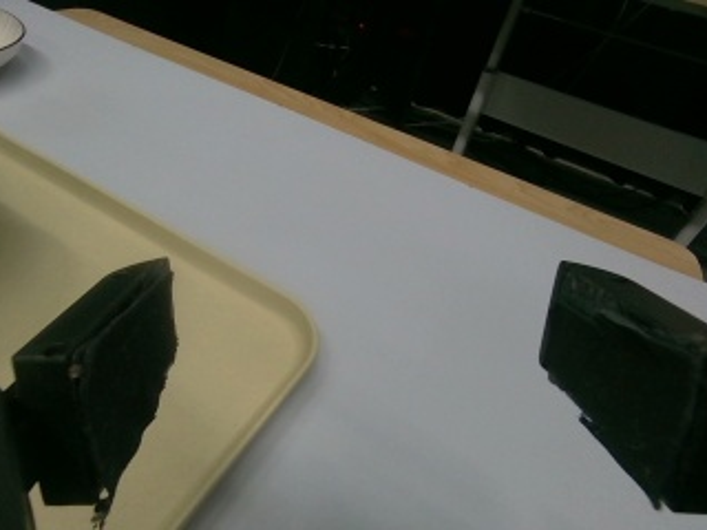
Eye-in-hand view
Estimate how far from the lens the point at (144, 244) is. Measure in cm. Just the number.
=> 27
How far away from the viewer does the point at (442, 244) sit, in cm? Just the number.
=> 35
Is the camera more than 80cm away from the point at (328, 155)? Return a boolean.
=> false
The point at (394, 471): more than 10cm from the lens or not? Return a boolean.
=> true
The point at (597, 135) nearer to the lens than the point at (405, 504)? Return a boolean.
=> false
